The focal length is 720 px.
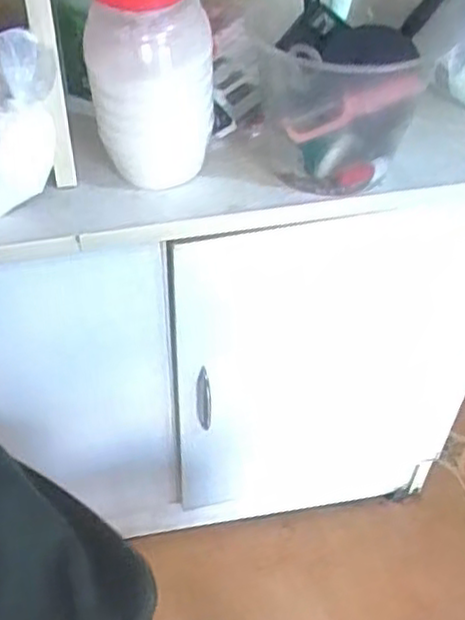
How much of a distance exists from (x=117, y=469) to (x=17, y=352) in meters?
0.251

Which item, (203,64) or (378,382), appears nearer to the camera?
(203,64)

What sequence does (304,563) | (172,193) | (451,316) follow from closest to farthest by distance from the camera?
(172,193), (451,316), (304,563)

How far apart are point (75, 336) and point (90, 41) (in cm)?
28.6

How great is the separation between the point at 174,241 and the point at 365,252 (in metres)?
0.206

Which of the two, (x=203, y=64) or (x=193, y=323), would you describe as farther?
(x=193, y=323)

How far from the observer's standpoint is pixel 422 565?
3.582 feet

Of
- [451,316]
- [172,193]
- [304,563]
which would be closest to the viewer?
[172,193]

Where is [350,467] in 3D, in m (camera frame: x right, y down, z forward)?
(0.169, 0.228, 1.039)

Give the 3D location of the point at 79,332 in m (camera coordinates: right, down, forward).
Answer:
(-0.161, 0.024, 0.750)

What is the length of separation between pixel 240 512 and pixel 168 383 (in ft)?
1.224

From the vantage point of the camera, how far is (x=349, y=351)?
0.874 metres

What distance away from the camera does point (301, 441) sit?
95.2 centimetres

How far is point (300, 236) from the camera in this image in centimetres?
72.3

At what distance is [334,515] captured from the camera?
1.159 metres

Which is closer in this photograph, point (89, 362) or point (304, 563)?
point (89, 362)

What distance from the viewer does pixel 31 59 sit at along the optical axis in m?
0.605

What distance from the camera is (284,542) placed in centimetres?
111.5

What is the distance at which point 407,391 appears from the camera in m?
0.940

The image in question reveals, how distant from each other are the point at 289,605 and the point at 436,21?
0.780 metres

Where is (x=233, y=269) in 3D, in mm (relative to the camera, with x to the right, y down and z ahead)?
(0, -39, 732)

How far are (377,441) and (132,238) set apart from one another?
1.662 ft

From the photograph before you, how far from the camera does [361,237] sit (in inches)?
29.33
